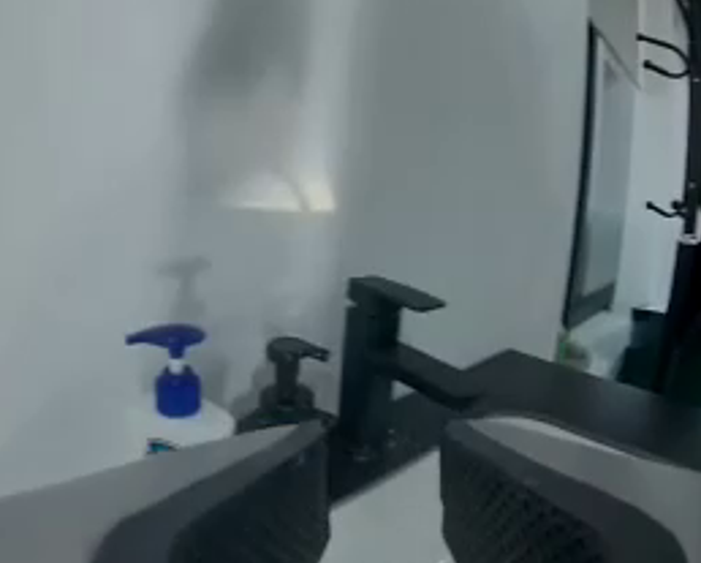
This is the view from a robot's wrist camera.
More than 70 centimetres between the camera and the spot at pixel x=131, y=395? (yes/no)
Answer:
no
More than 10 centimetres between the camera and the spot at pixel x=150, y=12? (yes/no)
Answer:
yes
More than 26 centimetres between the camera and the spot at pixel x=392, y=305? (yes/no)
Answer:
yes
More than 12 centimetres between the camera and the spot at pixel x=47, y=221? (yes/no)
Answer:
yes
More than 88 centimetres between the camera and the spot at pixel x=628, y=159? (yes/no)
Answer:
yes
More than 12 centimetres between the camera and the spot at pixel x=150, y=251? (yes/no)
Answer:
yes
